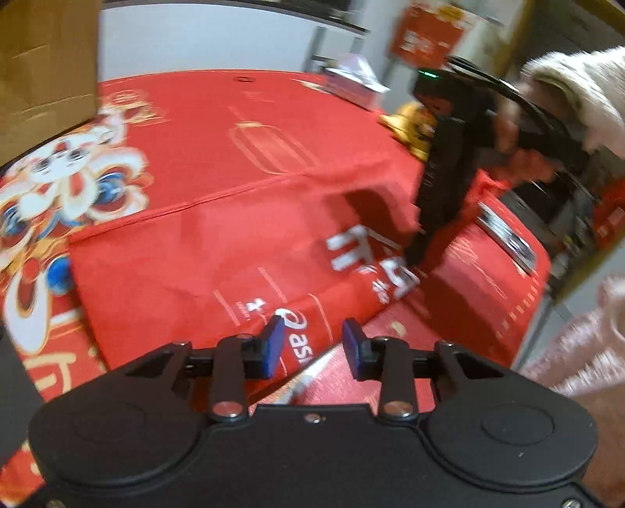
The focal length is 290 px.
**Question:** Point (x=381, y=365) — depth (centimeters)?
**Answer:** 10.3cm

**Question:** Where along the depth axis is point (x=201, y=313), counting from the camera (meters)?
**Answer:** 0.183m

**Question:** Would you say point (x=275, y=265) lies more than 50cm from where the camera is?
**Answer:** No

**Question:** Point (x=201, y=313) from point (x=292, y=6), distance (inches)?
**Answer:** 62.4in

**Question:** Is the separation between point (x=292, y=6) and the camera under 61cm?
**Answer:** No

